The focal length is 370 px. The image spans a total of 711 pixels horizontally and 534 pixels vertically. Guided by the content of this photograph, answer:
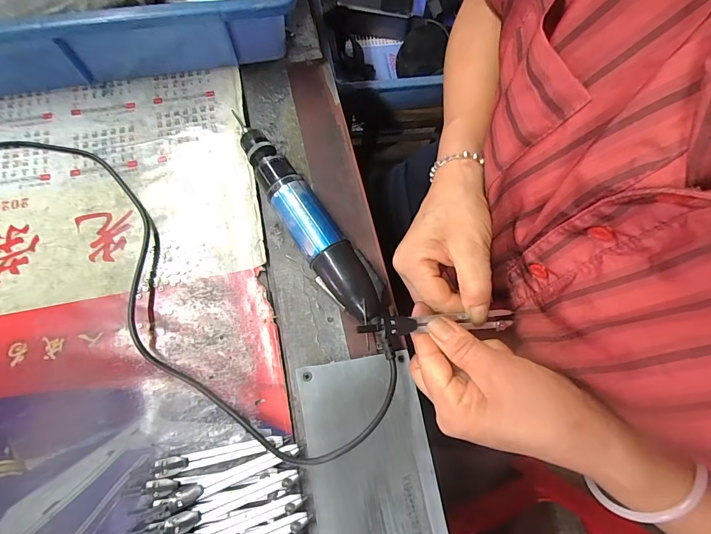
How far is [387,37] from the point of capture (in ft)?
2.123

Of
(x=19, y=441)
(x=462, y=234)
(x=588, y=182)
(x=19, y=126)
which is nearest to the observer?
(x=588, y=182)

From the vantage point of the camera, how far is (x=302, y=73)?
0.405m

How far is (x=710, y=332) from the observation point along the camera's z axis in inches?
6.38

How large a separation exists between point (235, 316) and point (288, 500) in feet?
0.492

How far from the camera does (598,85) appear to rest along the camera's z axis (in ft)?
0.616

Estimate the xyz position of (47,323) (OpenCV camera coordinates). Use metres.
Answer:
(-0.261, 0.047, 0.314)

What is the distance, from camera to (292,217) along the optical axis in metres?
0.317

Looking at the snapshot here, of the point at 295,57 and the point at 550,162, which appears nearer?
the point at 550,162

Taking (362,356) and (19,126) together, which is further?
(19,126)

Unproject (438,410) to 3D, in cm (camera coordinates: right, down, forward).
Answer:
(5.4, 9.2, 23.9)

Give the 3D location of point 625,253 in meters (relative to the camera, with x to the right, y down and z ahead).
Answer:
(0.147, -0.008, 0.201)

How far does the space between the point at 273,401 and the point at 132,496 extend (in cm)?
12.0

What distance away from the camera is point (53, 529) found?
0.270m

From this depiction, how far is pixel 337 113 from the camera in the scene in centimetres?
39.0

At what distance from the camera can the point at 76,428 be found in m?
0.292

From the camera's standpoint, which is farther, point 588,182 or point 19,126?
point 19,126

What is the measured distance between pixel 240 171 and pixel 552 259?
0.937 feet

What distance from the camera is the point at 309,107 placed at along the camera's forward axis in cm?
39.0

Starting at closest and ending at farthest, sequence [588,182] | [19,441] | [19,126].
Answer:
[588,182] < [19,441] < [19,126]

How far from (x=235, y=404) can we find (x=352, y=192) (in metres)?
0.218

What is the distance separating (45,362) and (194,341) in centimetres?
11.8

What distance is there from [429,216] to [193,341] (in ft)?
0.727
